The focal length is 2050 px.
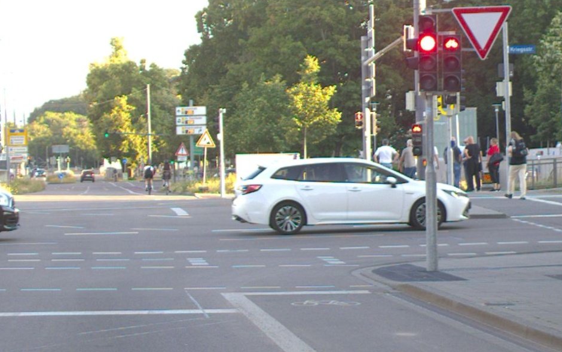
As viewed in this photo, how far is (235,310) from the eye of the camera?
2238 cm

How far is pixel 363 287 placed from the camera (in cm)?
2675

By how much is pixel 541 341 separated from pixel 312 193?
21.1 m

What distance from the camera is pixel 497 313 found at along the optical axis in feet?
67.4

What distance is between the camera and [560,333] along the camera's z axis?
1777 centimetres

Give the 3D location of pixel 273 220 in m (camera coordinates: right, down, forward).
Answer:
(-0.14, 0.83, 39.15)

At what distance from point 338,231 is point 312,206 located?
748 mm

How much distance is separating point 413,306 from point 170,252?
12.5 metres

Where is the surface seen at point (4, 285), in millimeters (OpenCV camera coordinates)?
(-3647, 1431, 27203)

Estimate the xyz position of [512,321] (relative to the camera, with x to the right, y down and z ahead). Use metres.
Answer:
(2.24, 1.40, 19.77)

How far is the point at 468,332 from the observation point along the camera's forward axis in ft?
63.1

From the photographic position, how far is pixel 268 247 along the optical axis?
35658mm

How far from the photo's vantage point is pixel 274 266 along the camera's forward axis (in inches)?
1219

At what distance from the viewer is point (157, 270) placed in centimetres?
2998

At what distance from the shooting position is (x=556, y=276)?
27.2 metres

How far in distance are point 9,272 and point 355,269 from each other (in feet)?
16.4

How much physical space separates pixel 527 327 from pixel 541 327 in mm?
565
